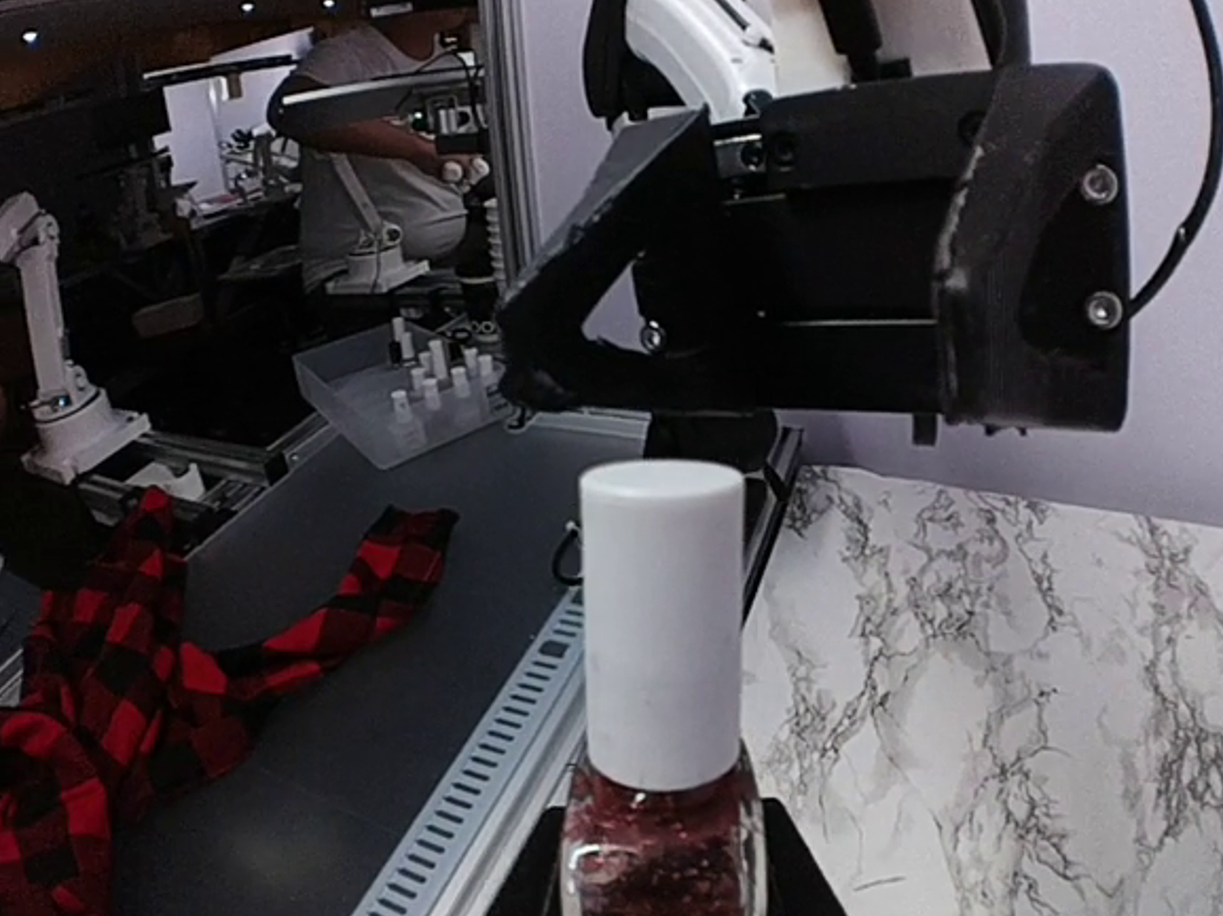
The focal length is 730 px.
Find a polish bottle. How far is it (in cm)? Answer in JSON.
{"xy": [663, 828], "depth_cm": 6.4}
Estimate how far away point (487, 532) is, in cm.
61.9
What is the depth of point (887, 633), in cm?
49.0
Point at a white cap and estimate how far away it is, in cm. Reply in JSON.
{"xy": [663, 525], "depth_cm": 6.2}
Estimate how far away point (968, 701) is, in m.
0.43
